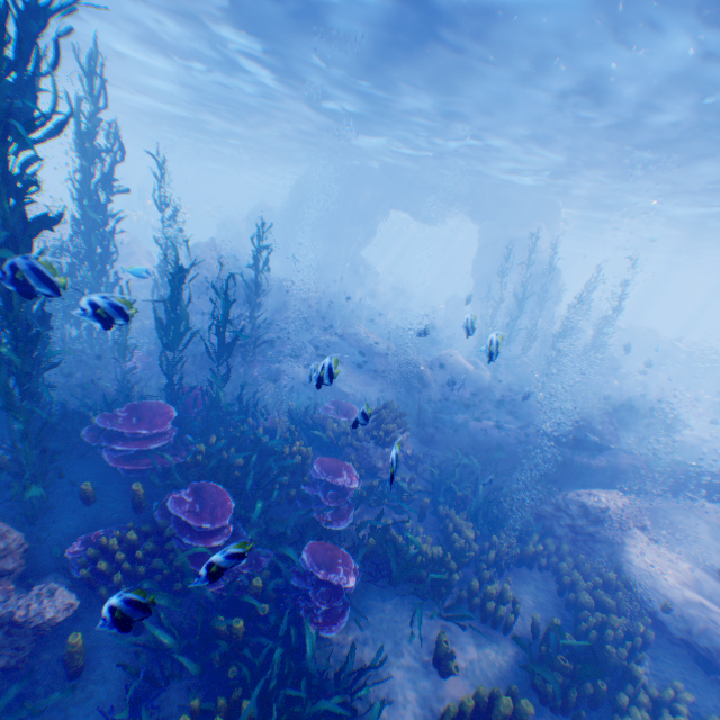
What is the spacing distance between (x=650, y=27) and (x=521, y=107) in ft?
19.9

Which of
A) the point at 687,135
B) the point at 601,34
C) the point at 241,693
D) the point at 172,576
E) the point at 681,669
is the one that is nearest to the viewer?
the point at 241,693

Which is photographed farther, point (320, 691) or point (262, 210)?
point (262, 210)

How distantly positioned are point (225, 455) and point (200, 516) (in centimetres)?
174

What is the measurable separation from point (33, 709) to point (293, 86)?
22.2 meters

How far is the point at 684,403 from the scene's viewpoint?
24031 mm

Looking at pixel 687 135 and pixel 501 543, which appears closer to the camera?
pixel 501 543

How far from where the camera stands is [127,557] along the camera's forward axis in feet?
18.6

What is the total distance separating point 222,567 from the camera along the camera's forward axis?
319cm

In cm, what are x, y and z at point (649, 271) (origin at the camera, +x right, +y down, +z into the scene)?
(5522, -1683, 6862)

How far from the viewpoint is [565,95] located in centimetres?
1351

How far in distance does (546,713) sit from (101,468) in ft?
27.1

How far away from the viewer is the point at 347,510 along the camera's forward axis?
24.2 feet

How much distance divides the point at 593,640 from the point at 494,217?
100ft

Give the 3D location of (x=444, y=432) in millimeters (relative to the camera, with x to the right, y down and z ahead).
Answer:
(2809, 2400, 11906)

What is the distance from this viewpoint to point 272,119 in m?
23.8

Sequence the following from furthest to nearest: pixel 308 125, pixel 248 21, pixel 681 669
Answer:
pixel 308 125, pixel 248 21, pixel 681 669

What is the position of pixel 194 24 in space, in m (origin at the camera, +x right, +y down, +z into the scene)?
(-6.43, -13.02, 13.95)

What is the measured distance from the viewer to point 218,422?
8.20 metres

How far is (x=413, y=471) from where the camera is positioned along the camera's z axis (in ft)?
33.7

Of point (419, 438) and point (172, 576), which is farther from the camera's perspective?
point (419, 438)

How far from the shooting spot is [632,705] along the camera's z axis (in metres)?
5.14

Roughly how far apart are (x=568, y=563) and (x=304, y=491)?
5.97 metres
